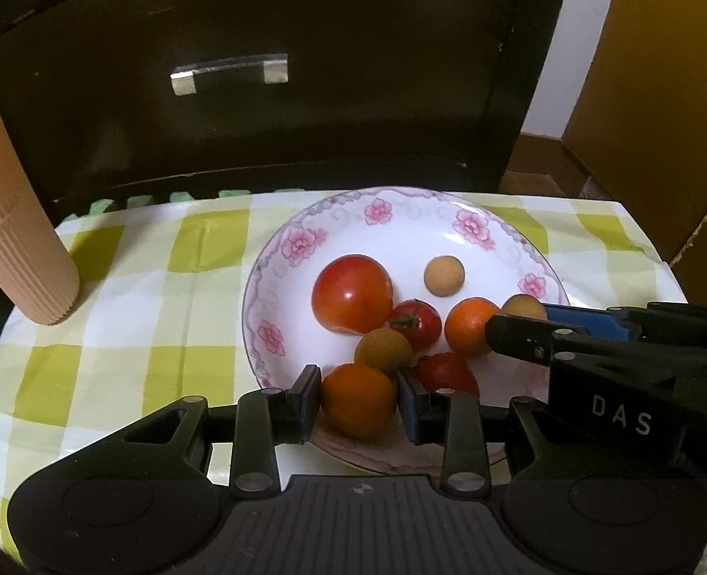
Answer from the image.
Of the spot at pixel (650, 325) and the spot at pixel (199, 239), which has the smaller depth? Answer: the spot at pixel (650, 325)
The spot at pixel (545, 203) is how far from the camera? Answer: around 11.2 inches
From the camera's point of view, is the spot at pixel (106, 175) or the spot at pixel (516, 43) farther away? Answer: the spot at pixel (106, 175)
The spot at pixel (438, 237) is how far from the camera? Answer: around 9.5 inches
